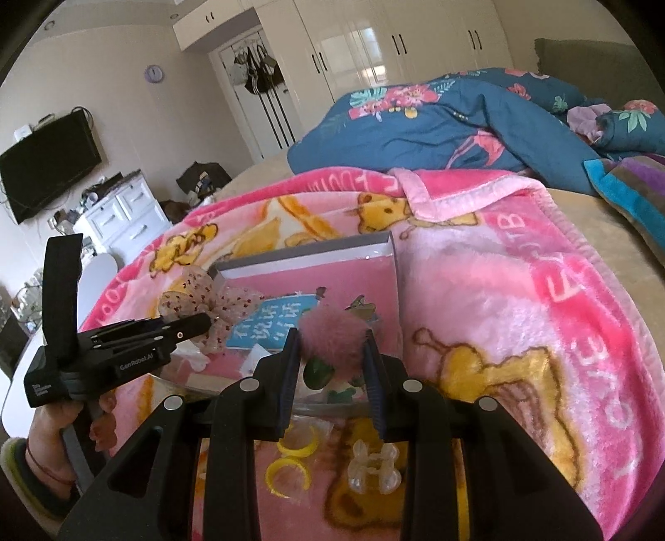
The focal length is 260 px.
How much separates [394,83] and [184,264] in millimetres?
2453

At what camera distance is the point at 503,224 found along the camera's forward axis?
0.314m

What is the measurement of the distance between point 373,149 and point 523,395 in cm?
48.3

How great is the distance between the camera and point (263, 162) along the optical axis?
135.9cm

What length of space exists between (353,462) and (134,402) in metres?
0.328

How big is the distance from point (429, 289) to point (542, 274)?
13.5 centimetres

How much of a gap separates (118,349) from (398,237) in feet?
1.144

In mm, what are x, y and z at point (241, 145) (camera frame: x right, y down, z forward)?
(-1187, -1713, 2958)

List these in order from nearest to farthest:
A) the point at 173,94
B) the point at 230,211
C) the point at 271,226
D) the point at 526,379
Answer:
1. the point at 526,379
2. the point at 271,226
3. the point at 230,211
4. the point at 173,94

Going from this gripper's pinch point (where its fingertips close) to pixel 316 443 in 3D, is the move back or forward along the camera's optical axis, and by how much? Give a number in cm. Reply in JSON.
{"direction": "forward", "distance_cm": 4.7}

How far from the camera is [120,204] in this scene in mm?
1111

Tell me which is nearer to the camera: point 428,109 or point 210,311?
point 210,311

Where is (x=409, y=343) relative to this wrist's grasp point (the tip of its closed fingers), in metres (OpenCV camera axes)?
(0.075, 0.031, 0.103)

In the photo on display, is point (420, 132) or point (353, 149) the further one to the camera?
point (353, 149)

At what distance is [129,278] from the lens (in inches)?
21.18

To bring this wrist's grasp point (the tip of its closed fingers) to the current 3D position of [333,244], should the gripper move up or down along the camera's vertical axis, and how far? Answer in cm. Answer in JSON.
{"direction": "up", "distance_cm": 7.7}

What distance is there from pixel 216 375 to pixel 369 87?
8.593 ft

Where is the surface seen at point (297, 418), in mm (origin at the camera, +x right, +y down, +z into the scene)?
(-30, 131, 203)

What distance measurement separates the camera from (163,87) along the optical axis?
62.66 inches

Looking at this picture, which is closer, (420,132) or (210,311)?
(210,311)

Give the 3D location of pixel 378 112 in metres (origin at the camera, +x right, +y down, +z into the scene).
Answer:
(0.102, -0.341, 0.458)

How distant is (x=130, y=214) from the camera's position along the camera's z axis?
3.896 feet

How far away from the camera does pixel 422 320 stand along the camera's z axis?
245 mm

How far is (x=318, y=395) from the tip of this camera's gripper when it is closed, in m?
0.099

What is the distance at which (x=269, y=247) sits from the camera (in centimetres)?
46.6

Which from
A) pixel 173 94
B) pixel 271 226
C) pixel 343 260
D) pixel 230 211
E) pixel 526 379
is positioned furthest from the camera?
pixel 173 94

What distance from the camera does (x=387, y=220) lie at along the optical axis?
0.398 metres
